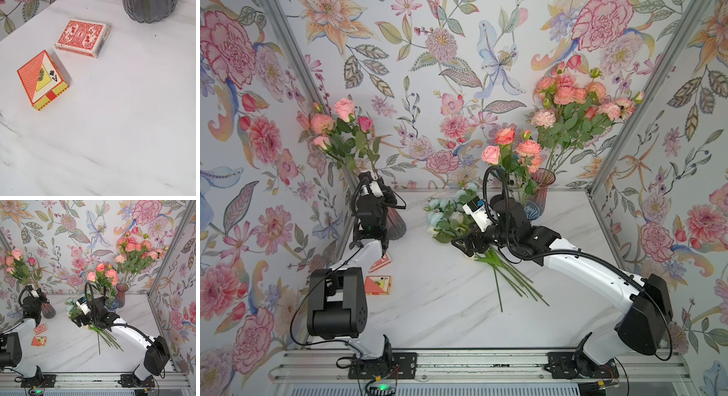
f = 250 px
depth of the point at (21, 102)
48.6 cm from the camera.

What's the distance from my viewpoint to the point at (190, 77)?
That's 38.4 cm.

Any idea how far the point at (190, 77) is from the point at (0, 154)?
Looks like 33.5 cm.

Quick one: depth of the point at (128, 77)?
Its depth is about 42.6 cm.

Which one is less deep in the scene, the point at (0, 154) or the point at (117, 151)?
The point at (117, 151) sits closer.

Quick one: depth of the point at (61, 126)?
Depth: 43.3 cm.

